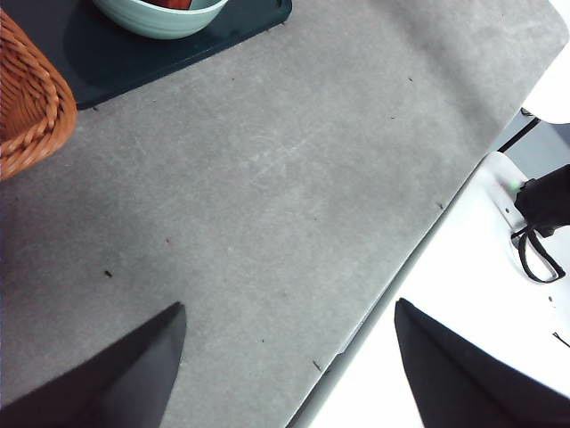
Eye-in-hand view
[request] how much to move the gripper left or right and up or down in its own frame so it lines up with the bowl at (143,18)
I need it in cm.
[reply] 11 cm to the left; 10 cm up.
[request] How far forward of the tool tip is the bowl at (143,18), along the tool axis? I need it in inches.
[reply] 8 in.
